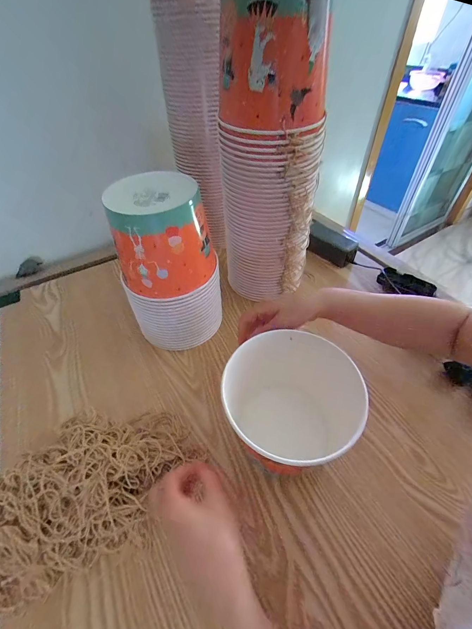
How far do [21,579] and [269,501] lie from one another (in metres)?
0.28

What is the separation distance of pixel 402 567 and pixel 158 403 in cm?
36.8

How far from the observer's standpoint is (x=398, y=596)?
31.3 cm

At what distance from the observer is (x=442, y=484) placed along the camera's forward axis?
1.234ft

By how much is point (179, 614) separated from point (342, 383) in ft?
1.03

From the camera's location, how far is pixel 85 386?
0.48 m

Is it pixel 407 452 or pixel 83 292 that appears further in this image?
pixel 83 292

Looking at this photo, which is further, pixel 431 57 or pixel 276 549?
pixel 431 57

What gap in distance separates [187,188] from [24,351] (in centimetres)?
42.3

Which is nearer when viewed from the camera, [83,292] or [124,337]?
[124,337]

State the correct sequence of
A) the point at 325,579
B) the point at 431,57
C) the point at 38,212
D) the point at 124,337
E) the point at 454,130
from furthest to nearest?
the point at 431,57 > the point at 454,130 > the point at 38,212 > the point at 124,337 > the point at 325,579

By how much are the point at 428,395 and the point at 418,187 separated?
2.12 meters

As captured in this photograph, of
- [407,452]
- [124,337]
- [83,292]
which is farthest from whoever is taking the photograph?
[83,292]

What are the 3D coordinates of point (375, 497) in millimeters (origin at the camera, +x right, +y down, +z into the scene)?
(180, 235, 372)

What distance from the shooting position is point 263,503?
36.8 centimetres

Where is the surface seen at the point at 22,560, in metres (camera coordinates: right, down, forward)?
(-0.229, 0.263, 0.313)

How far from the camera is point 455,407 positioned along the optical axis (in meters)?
0.43

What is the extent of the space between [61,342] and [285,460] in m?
0.47

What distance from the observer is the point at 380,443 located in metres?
0.41

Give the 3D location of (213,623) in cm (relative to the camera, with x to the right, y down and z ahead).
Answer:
(-2.3, 31.6, 30.1)

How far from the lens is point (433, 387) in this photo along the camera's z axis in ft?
1.50

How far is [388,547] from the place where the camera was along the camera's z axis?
0.34 m

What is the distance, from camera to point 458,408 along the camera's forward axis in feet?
1.42
